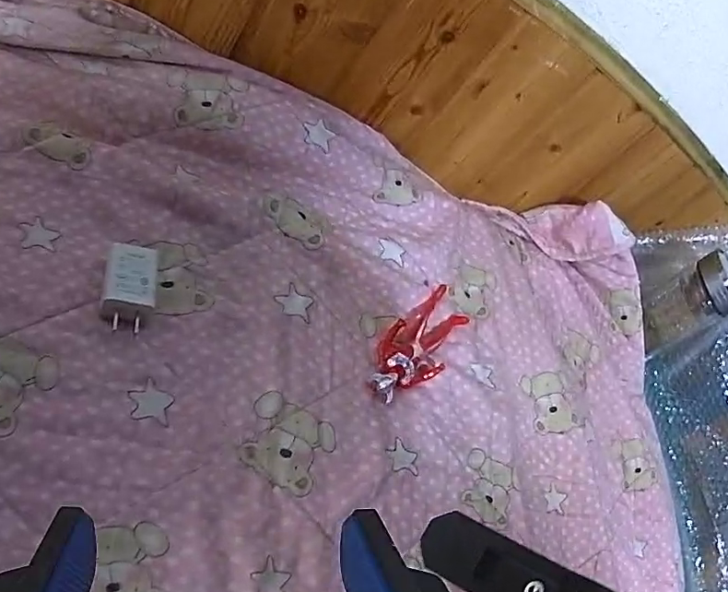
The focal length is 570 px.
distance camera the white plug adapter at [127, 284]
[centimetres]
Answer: 30.7 centimeters
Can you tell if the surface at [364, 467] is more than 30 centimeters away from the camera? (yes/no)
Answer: yes
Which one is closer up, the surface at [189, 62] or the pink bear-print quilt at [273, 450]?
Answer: the pink bear-print quilt at [273, 450]
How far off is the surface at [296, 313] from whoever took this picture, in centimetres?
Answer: 38.9 centimeters
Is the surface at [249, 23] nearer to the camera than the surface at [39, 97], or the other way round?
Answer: the surface at [39, 97]
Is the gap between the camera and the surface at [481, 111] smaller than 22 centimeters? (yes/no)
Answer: no
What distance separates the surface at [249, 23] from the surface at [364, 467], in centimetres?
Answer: 34.6 centimeters
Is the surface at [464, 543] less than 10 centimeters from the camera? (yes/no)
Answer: no
